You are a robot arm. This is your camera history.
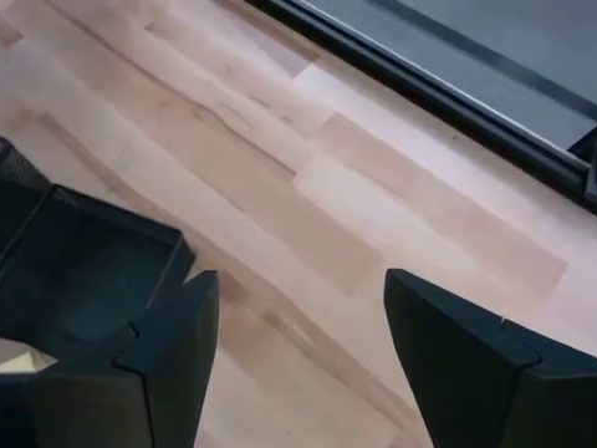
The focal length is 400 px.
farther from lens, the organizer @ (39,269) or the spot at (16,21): the spot at (16,21)
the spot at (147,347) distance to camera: 6.3 cm
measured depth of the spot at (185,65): 38.6 cm
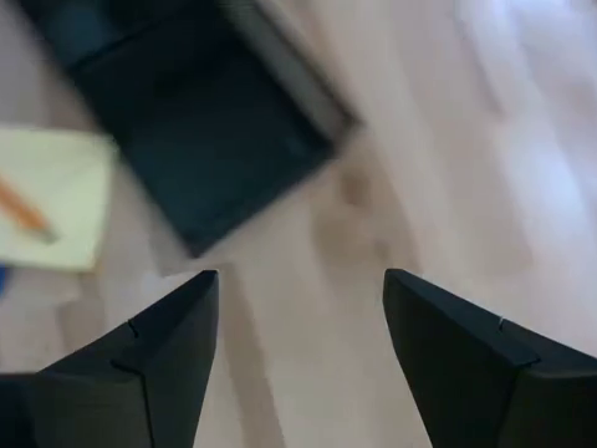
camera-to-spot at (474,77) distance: 27.4 cm
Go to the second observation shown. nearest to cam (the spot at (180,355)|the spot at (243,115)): the spot at (180,355)
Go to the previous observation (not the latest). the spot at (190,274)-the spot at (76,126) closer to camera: the spot at (190,274)
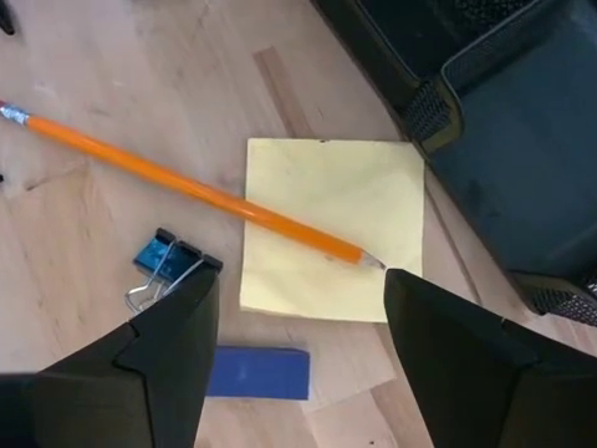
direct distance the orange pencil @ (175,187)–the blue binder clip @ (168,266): 3.4 cm
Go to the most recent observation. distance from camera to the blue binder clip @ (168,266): 16.7 cm
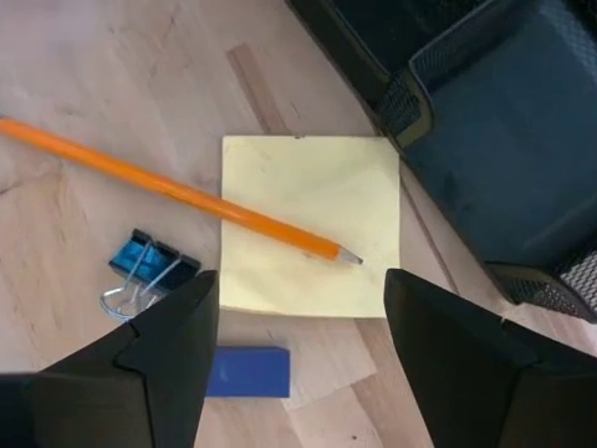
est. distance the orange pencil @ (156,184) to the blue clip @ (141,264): 3.4 cm
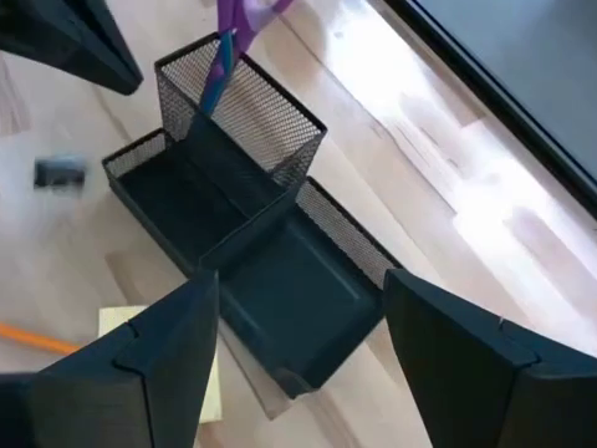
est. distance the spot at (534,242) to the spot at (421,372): 34.2 cm
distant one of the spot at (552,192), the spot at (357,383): the spot at (552,192)
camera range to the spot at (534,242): 37.7 cm
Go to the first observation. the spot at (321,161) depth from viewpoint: 34.9 cm
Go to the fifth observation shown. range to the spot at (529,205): 39.5 cm
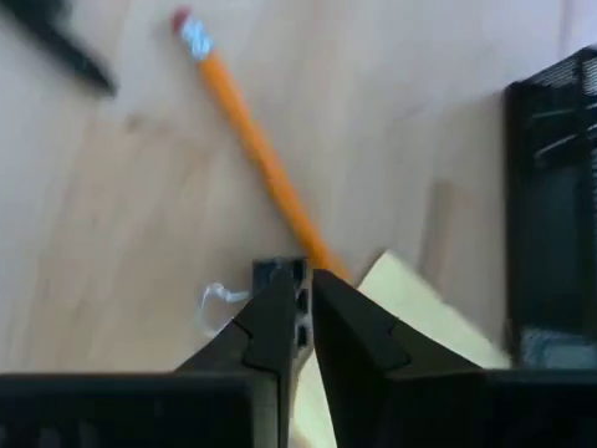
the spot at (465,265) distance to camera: 17.2 cm
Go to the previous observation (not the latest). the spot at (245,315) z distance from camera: 28.5 cm
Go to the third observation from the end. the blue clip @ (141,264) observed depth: 16.4 cm
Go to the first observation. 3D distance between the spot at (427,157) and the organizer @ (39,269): 32.0 cm
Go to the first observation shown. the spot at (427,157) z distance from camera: 35.5 cm
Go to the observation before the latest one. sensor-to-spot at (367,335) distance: 29.3 cm
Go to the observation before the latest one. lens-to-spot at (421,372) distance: 8.9 cm
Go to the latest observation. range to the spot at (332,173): 15.9 cm
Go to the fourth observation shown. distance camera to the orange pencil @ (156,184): 16.9 cm
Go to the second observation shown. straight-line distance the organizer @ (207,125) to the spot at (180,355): 18.7 cm
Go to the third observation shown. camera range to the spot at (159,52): 18.0 cm
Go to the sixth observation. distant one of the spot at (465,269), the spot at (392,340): the spot at (465,269)
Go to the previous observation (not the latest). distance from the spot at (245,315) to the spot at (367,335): 8.8 cm
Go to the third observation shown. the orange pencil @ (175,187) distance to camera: 17.3 cm
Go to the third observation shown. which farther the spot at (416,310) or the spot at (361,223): the spot at (361,223)
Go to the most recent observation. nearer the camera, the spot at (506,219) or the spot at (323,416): the spot at (323,416)
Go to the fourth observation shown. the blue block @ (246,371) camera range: 16.8 cm
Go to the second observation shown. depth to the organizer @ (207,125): 23.7 cm
